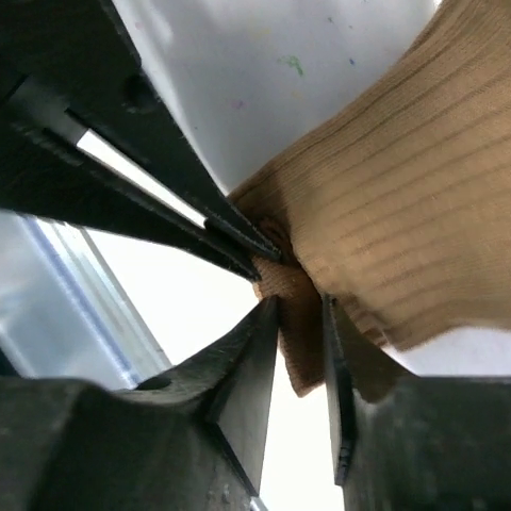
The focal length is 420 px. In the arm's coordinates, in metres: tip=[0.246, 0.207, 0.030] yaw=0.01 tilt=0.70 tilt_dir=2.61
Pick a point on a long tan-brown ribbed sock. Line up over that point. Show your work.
Long tan-brown ribbed sock: at (472, 194)
Going straight down, the gripper lands at: (302, 302)
Offset right in the image ≈ 0.046 m
Offset up in the image ≈ 0.049 m
Image right, in the arm's axes = (cos(yaw), sin(yaw)) = (cos(0.01), sin(0.01)) = (1.000, 0.010)
Image up, in the arm's axes = (-sin(yaw), cos(yaw)) = (-0.010, 1.000)
Move = offset right × image right + offset up × image up = 0.046 × (1.000, 0.010) + 0.049 × (-0.010, 1.000) = (0.046, 0.049) m
Target = tip + move = (0.246, 0.207) + (0.046, 0.049) = (0.292, 0.256) m
Length of the move = √(0.046² + 0.049²) = 0.067 m
Lined up already (within 0.02 m)? 0.067 ≥ 0.02, so no
